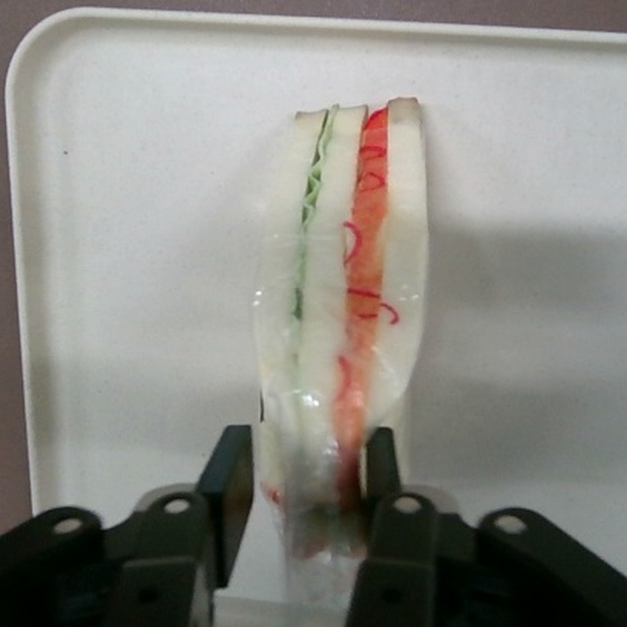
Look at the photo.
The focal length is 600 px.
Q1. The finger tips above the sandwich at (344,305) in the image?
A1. No.

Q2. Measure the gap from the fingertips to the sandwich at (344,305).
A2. I estimate 4.3 cm.

